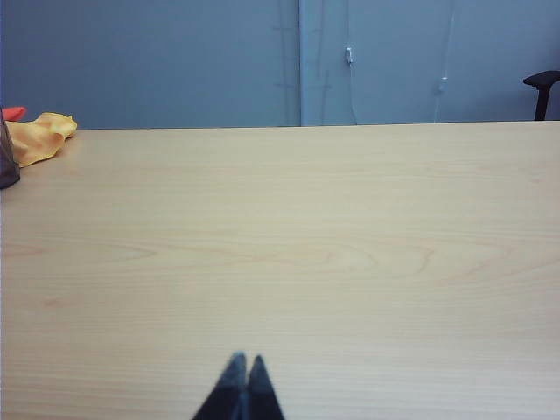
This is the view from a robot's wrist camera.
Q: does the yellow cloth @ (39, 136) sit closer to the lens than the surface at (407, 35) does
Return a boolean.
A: True
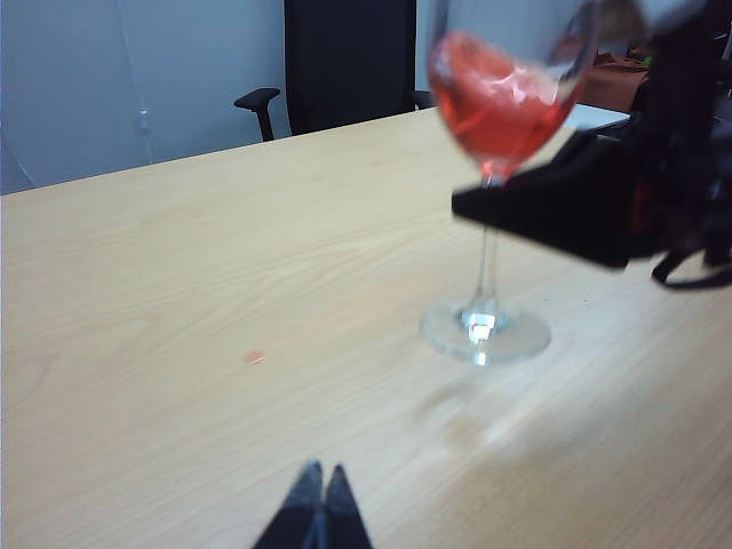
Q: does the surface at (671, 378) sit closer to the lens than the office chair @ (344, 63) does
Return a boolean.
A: True
